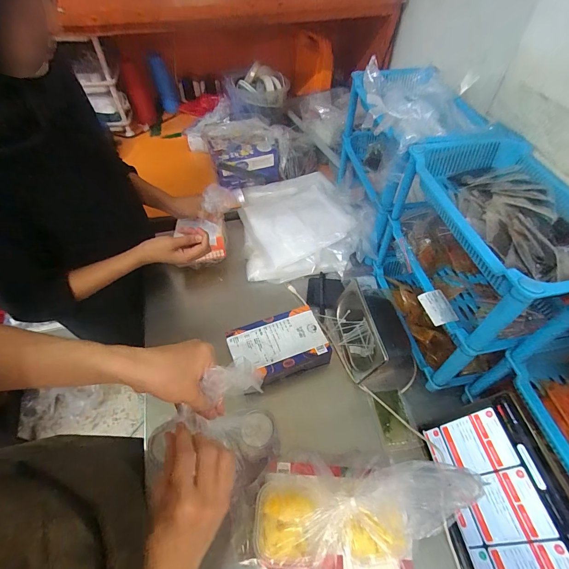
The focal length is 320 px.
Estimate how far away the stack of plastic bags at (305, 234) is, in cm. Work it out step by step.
Edges: (239, 217), (372, 217)
Physical size ≈ 33.6 cm
Apparent size = 372 − 239 = 133 px
Distance from the camera = focal length × physical size / apparent size = 320 × 33.6 / 133 = 80.8 cm
